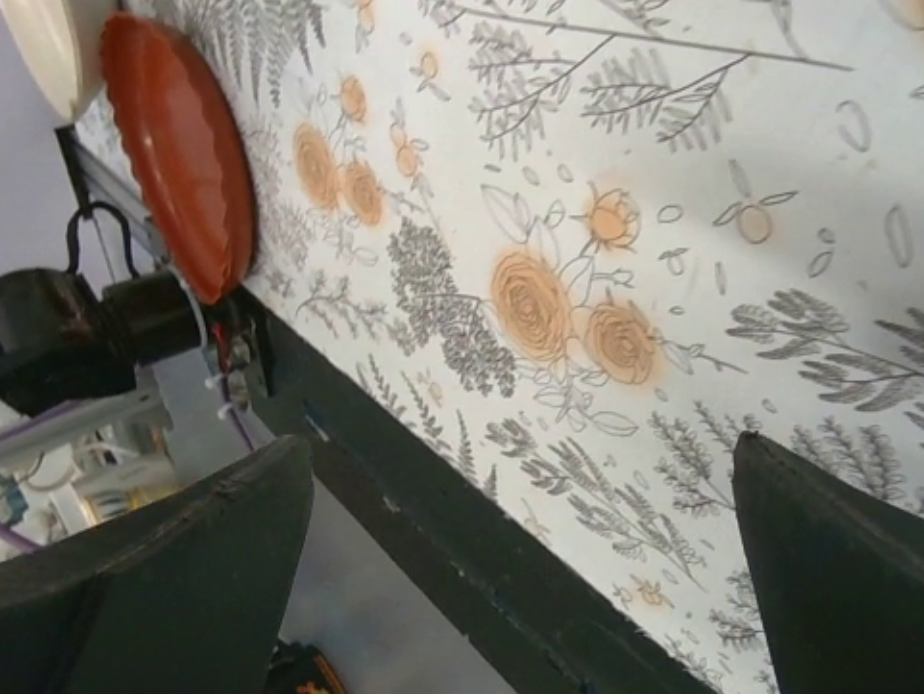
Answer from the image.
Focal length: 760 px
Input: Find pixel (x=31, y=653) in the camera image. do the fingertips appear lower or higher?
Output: higher
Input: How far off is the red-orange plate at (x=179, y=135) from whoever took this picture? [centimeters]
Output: 47.0
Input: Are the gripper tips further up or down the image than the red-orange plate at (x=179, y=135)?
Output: down
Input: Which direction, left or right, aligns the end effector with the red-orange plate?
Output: left
